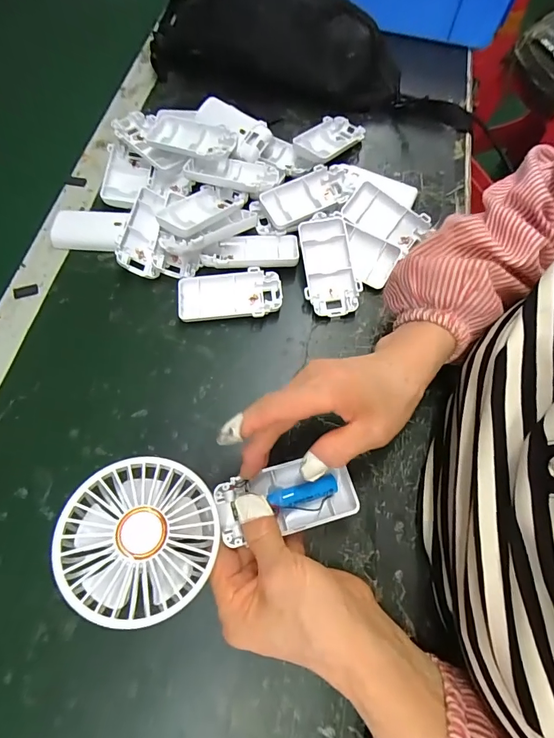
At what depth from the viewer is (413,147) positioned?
0.454 m

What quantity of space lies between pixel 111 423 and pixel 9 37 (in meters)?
1.095

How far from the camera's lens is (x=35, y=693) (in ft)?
0.839

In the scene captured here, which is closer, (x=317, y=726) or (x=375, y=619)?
(x=375, y=619)

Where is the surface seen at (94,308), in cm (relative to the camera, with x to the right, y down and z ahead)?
(-17.2, -5.7, 36.7)

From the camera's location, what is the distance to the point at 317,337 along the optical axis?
360mm

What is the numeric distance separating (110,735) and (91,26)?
1.201 m

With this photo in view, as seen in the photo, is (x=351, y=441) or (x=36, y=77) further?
(x=36, y=77)

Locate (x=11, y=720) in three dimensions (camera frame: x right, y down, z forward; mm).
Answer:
(-171, 226, 252)

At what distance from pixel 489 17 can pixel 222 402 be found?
23.60 inches

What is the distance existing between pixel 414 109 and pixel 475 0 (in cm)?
17.7

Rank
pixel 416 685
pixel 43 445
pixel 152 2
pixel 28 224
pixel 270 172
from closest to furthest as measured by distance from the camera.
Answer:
pixel 416 685
pixel 43 445
pixel 270 172
pixel 152 2
pixel 28 224

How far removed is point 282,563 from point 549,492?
0.439ft

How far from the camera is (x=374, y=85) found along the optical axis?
470 millimetres

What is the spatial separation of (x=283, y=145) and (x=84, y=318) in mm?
295

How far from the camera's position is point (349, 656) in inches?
7.52

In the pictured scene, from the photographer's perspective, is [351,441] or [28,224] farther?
[28,224]

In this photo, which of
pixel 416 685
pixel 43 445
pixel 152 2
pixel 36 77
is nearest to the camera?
pixel 416 685

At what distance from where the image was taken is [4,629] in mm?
270

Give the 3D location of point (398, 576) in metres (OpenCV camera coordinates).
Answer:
(0.088, 0.150, 0.284)

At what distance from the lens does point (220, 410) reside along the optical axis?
12.98 inches

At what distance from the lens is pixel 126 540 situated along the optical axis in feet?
0.691

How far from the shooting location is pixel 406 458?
12.44 inches
